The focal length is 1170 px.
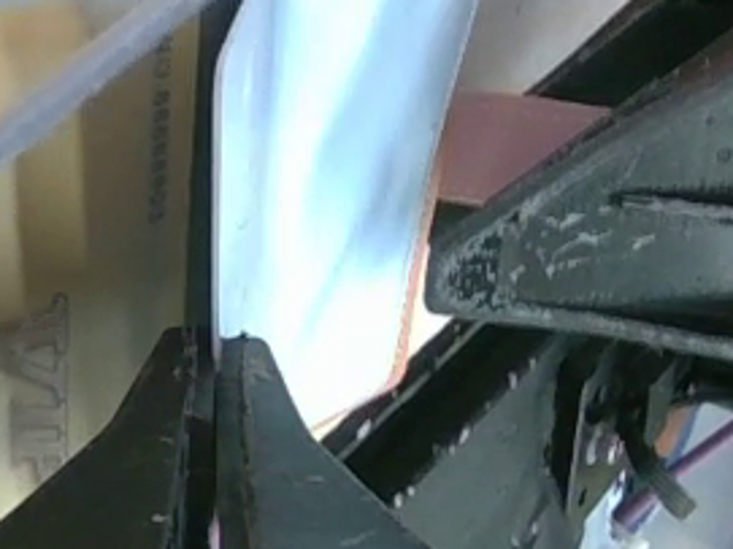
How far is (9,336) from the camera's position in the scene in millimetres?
149

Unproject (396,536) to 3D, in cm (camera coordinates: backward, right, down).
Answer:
(-8.4, 0.2, 1.8)

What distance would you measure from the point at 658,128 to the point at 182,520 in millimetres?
123

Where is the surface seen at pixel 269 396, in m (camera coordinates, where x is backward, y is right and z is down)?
(-0.118, -0.010, 0.012)

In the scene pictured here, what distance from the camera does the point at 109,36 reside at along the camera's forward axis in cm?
14.4

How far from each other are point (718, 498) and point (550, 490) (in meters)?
0.285

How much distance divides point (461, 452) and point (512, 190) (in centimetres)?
11.9

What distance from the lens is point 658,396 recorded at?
0.392 metres

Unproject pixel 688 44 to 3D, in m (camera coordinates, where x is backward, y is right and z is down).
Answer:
(-0.223, 0.058, -0.043)

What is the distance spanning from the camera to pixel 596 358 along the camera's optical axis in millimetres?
349

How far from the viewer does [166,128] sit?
160 millimetres

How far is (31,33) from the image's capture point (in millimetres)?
134

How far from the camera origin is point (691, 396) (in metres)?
0.411

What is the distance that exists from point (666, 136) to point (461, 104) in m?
0.045

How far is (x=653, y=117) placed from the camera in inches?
7.48

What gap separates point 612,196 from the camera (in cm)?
19.7
